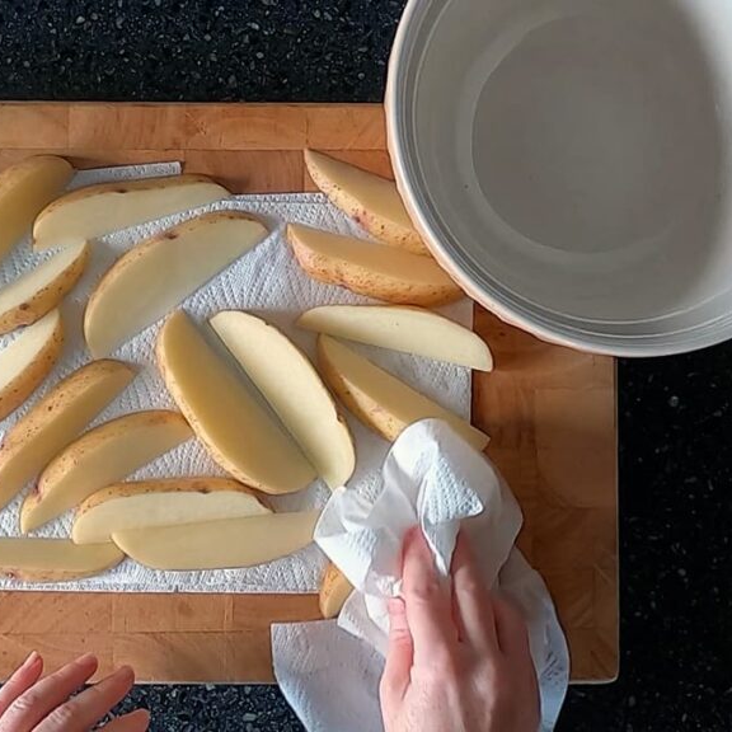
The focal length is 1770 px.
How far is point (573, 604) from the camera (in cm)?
91.8
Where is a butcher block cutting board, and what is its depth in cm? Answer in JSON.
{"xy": [121, 629], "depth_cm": 91.7}
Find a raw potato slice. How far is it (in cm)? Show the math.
Location: (220, 542)
Edges: (113, 542), (314, 529)
Size in pixels = √((314 − 113)² + (542 − 529)²) = 201 px
Physical size ≈ 10.3 cm
Distance from the camera = focal length × physical size ÷ size in pixels = 1770 × 10.3 ÷ 201 = 90.7 cm
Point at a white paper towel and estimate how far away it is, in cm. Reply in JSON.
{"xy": [226, 292], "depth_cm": 92.1}
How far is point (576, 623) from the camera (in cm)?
91.8
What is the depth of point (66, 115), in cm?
91.9
